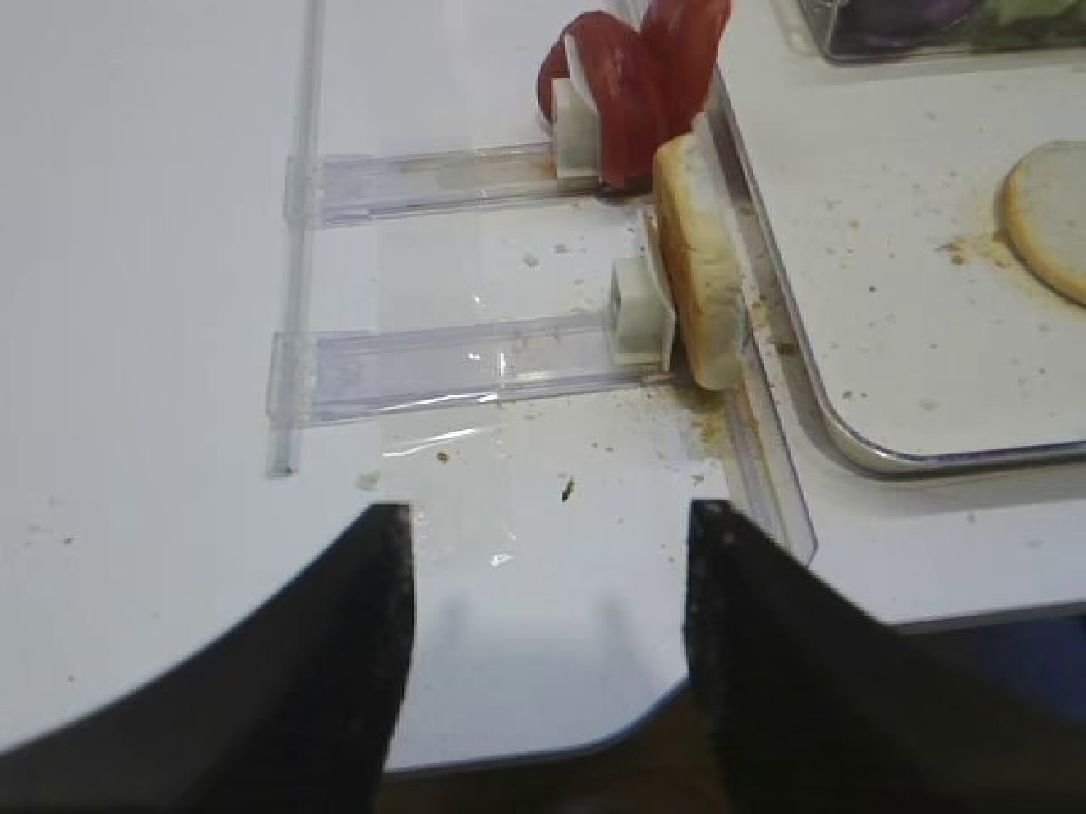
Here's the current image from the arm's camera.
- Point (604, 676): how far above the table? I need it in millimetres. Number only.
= 0
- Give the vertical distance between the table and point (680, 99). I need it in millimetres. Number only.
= 47
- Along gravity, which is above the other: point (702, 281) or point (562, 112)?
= point (702, 281)
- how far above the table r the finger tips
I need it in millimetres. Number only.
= 158
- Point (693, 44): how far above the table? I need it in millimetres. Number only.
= 66
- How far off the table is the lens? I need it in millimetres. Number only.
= 275
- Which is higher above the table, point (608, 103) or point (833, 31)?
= point (608, 103)
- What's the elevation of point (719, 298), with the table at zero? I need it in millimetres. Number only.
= 72
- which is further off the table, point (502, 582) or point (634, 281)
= point (634, 281)
